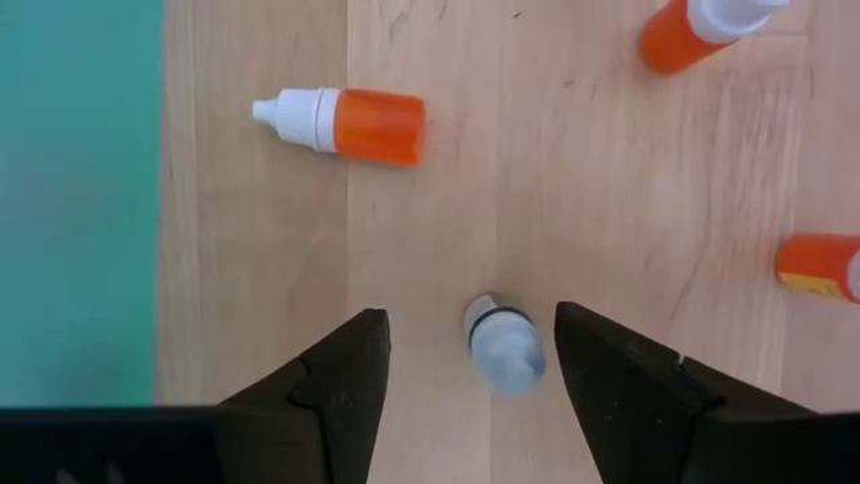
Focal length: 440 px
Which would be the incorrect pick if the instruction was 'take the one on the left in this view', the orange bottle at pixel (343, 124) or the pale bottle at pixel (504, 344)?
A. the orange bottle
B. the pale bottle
B

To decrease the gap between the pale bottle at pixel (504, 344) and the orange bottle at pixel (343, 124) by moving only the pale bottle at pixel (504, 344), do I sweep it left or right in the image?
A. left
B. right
A

